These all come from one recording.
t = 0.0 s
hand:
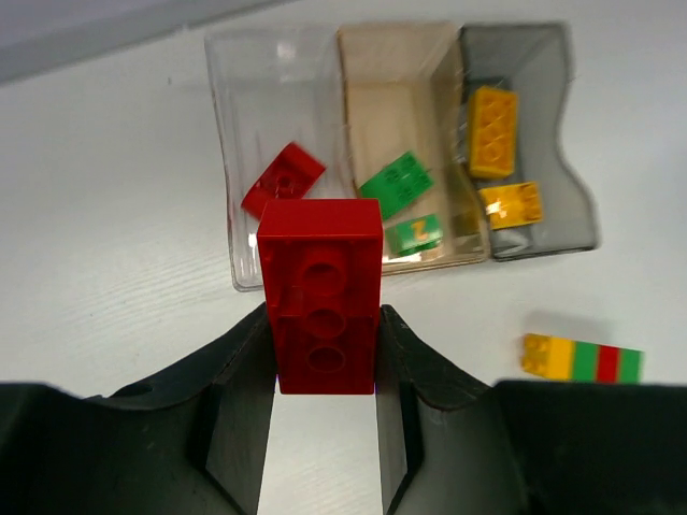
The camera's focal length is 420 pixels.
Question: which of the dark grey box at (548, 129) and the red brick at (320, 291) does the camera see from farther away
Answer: the dark grey box

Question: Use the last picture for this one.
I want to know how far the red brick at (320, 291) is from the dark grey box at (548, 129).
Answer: 35.2 centimetres

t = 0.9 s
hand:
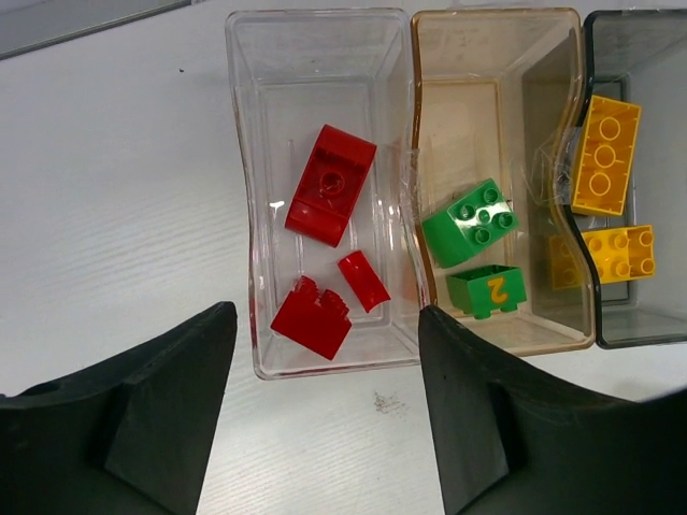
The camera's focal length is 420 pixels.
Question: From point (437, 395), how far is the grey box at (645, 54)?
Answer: 24.3 centimetres

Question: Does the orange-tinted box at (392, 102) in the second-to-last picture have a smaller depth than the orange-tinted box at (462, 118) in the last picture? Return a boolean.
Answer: false

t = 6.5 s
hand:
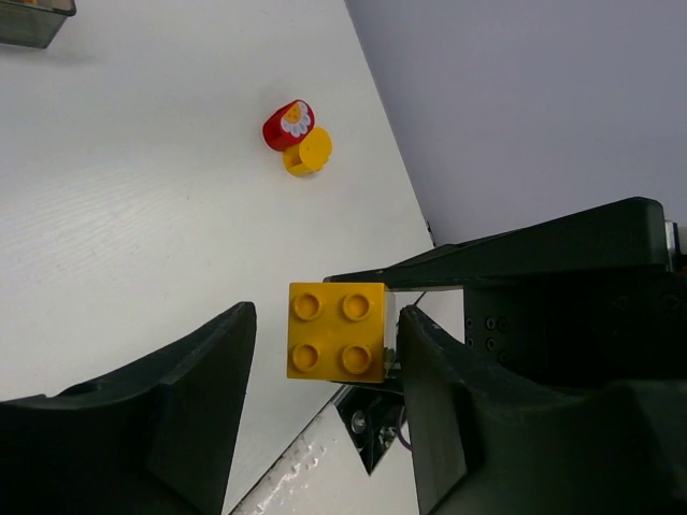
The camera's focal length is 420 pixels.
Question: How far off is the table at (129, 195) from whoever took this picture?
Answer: 36.7 centimetres

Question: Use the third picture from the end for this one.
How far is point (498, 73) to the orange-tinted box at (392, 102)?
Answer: 9.1 centimetres

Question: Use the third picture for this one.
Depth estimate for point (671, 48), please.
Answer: 49.6 centimetres

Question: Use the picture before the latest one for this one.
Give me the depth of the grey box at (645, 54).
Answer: 23.8 centimetres

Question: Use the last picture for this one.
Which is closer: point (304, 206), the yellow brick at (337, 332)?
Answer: the yellow brick at (337, 332)

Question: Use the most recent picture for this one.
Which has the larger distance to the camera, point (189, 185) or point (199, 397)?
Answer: point (189, 185)

